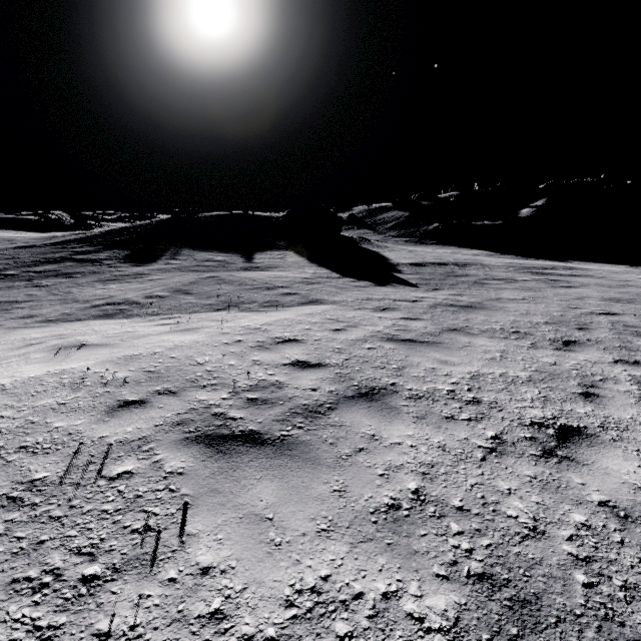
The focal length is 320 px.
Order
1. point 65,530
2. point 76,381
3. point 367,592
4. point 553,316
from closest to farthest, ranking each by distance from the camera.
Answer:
1. point 367,592
2. point 65,530
3. point 76,381
4. point 553,316

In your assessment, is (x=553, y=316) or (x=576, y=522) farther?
(x=553, y=316)

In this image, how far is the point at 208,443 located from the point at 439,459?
218 centimetres

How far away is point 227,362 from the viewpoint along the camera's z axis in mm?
4781

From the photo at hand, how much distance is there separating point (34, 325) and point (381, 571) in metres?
10.1

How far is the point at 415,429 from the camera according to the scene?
11.4ft

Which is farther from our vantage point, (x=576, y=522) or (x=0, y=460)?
(x=0, y=460)

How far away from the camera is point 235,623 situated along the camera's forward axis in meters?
1.68

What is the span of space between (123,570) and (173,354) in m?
3.36

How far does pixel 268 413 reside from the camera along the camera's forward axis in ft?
11.8

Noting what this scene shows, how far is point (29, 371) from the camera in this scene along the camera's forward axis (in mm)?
4234

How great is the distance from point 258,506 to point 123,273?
16.0 m

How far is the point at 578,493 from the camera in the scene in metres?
2.69

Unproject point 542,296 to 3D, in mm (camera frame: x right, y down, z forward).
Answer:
(7614, -808, 11000)

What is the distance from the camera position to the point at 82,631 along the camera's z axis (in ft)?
5.21

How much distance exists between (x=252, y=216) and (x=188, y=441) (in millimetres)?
28932

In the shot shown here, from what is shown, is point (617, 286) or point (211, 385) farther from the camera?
point (617, 286)

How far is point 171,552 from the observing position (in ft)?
6.60

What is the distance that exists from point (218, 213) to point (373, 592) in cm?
3189

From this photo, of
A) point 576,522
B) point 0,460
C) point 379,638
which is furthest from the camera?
point 0,460

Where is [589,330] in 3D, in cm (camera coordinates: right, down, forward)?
(631, 22, 752)

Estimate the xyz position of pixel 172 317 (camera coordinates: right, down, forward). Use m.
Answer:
(-3.81, -0.06, 8.27)

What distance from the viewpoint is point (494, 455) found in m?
3.11
